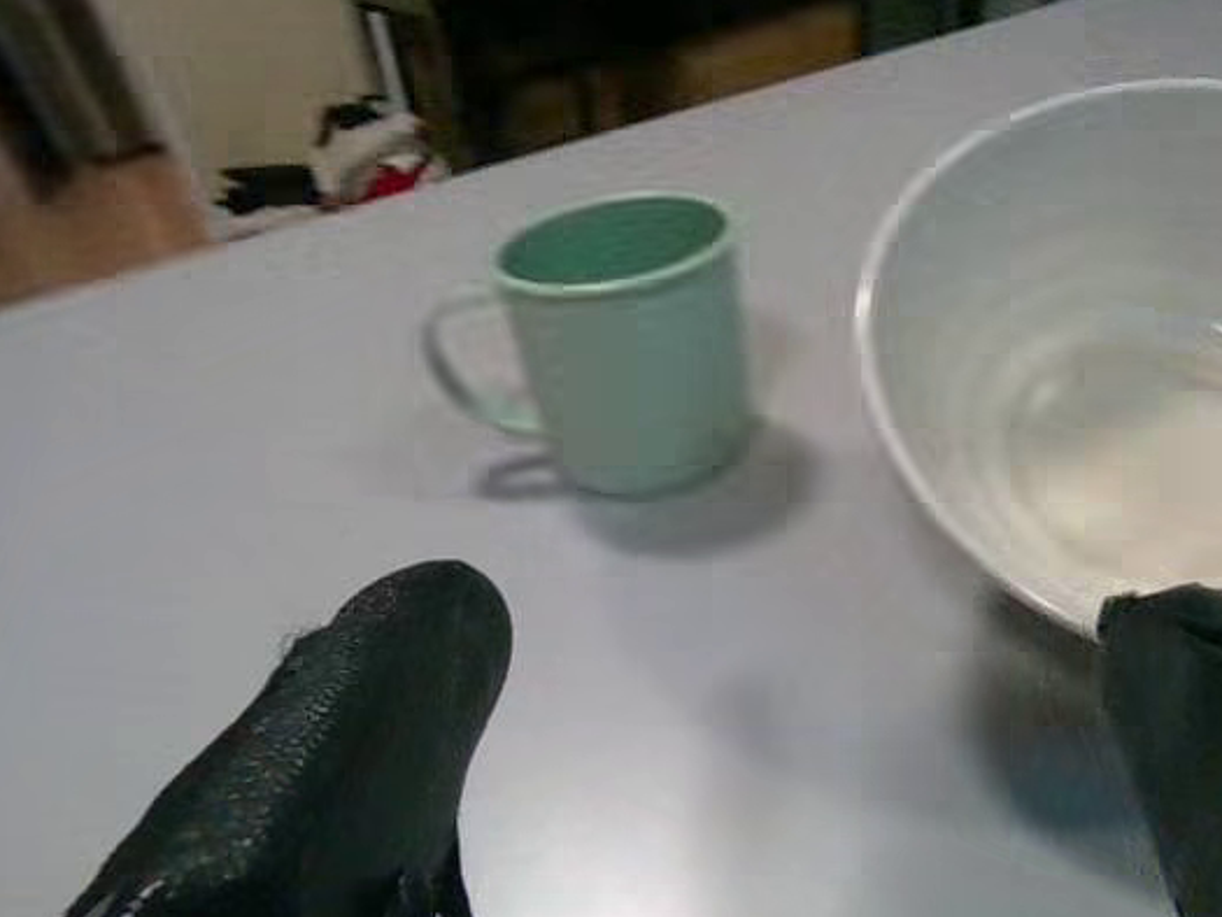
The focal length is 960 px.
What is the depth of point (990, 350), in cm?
24.8
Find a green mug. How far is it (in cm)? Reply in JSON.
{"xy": [617, 333], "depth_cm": 27.8}
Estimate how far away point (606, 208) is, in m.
0.332
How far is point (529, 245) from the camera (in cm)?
32.2
